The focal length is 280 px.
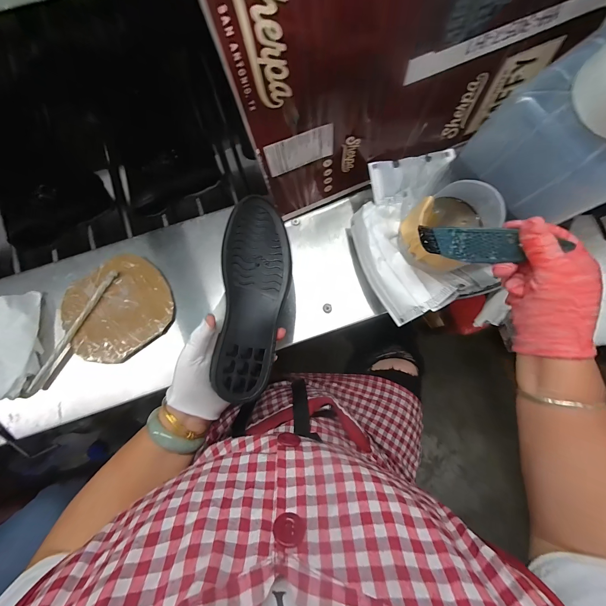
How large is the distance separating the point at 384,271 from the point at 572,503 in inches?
11.16

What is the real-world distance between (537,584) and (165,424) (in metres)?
0.338

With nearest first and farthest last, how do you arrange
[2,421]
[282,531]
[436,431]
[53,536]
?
[282,531] → [53,536] → [2,421] → [436,431]

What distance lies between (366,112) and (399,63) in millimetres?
50

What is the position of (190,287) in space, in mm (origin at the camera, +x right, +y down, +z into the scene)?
(-184, -26, 456)

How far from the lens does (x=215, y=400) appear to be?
1.011 ft

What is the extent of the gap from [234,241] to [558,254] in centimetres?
31.7

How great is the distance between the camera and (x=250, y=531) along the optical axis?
0.207m

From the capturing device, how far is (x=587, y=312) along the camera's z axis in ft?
0.791

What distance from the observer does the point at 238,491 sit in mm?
233

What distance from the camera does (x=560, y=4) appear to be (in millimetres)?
274

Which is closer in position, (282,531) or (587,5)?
(282,531)

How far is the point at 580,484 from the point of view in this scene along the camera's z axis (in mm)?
240

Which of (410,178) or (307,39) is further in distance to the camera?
(410,178)

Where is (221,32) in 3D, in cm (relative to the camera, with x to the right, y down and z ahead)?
(-6.1, -20.4, 20.9)

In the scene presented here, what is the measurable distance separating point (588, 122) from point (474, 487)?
1197mm

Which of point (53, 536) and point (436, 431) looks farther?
point (436, 431)

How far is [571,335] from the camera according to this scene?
0.243 m

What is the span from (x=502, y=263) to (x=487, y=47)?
0.735 ft

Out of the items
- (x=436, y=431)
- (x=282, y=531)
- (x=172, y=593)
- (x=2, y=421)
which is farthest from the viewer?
(x=436, y=431)

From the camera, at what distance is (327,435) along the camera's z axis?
389mm

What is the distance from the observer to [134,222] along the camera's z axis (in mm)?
454

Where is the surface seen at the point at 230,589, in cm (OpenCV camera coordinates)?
(-4.6, 18.2, 17.6)
